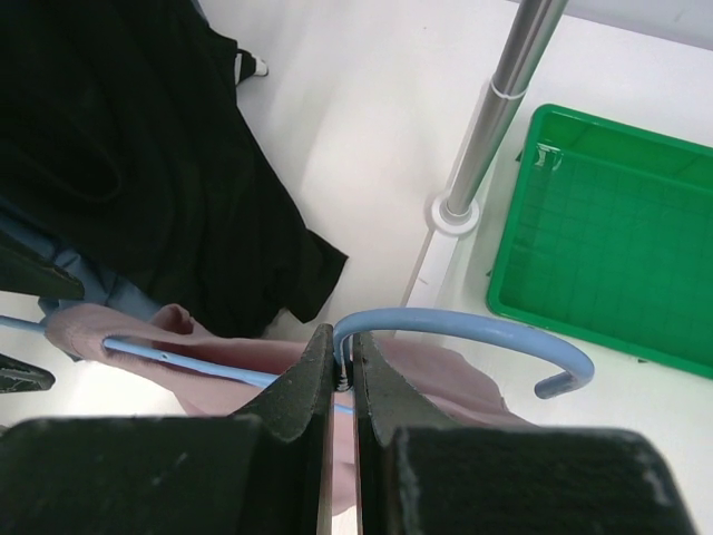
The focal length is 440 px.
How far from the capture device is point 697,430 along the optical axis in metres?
0.466

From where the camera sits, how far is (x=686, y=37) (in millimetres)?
567

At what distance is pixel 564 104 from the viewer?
21.72 inches

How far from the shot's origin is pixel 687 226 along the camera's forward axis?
1.681ft

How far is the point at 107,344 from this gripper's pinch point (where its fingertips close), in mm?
123

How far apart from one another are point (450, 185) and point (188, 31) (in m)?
0.310

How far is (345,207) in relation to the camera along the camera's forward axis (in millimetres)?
528

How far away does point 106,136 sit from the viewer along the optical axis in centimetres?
38.2

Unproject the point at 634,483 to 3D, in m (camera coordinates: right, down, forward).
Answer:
(0.021, 0.016, 0.032)

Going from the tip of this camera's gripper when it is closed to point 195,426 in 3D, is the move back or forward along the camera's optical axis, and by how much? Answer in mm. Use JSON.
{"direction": "back", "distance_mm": 115}

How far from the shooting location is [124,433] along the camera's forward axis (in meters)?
0.034

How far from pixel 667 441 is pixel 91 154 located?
642 millimetres

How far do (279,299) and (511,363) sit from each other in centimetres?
26.6

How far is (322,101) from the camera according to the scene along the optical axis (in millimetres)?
559

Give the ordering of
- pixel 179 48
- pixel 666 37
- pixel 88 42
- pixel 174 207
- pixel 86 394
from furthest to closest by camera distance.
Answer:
pixel 666 37 > pixel 86 394 > pixel 174 207 > pixel 179 48 > pixel 88 42

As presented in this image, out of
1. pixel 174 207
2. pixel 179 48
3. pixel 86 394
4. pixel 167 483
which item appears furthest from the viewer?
pixel 86 394

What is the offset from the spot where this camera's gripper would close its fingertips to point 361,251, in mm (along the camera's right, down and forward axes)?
(10, -44, 366)

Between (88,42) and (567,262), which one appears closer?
(88,42)

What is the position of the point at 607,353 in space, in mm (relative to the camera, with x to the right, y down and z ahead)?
(281, 92, 484)

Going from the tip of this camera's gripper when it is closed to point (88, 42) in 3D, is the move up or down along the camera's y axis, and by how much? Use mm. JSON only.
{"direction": "up", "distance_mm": 192}

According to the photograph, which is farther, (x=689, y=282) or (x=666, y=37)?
(x=666, y=37)

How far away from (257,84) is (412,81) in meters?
0.201

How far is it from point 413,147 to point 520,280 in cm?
20.6

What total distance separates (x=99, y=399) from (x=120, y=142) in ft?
0.937

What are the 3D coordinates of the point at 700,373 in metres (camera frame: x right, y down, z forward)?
(0.342, 0.102, 0.428)

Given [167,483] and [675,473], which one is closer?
[167,483]

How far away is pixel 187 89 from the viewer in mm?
395
